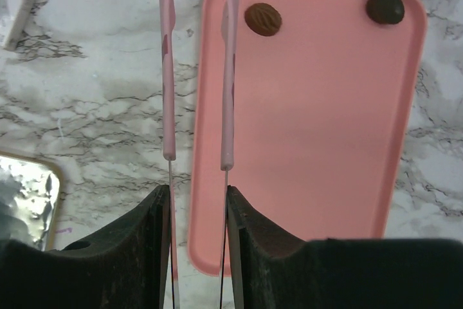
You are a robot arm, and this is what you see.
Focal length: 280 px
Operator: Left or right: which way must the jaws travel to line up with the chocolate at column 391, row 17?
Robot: right
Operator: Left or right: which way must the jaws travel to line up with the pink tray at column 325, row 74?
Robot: right
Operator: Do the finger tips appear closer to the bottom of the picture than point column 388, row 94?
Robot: yes
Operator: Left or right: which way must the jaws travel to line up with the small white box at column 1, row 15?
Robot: left
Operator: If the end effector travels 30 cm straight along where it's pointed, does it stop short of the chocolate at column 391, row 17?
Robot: no
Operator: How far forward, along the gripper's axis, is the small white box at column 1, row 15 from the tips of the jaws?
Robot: roughly 16.8 cm
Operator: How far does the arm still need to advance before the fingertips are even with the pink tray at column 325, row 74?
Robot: roughly 16.5 cm
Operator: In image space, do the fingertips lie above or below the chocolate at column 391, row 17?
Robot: below
